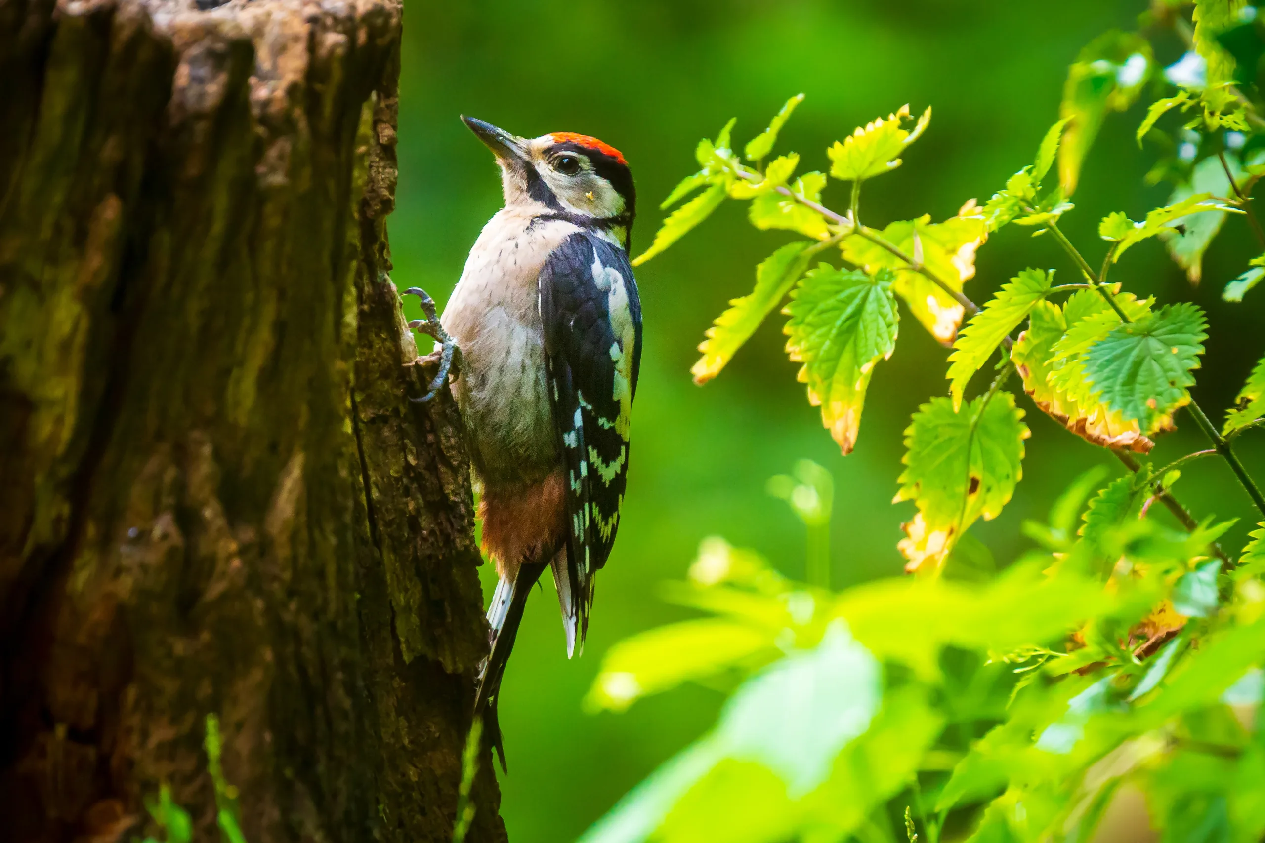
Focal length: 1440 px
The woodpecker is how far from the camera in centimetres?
Roughly 31 centimeters.
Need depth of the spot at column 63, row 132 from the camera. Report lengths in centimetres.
The spot at column 63, row 132 sits about 18 centimeters away.
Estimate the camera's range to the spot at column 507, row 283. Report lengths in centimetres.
It's 31 centimeters away.
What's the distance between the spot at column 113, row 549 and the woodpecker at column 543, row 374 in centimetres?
The distance is about 14 centimeters.
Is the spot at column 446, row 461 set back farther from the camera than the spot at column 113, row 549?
yes
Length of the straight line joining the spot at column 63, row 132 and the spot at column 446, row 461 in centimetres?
Straight line: 8 centimeters.
